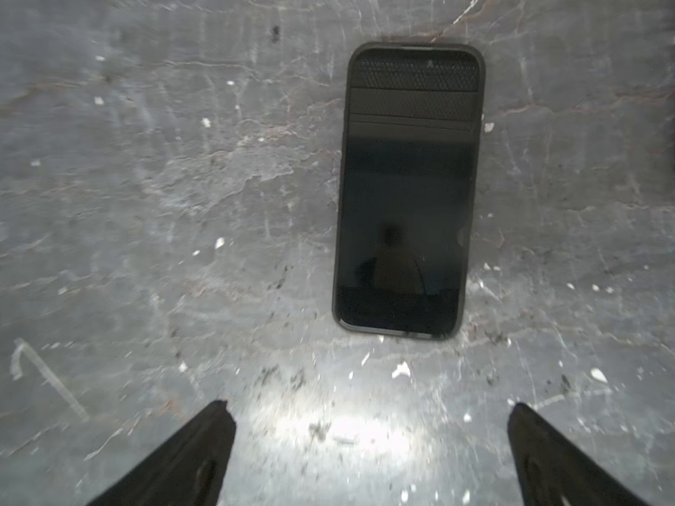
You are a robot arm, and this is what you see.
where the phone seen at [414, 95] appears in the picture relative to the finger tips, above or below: above
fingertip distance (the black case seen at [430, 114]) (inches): 5.6
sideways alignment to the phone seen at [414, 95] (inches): right by 0.8
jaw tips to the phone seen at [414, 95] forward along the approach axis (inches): 4.6
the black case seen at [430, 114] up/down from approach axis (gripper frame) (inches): up by 3.2
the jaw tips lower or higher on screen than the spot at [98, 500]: higher
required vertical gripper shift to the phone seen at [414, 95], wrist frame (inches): up by 3.6
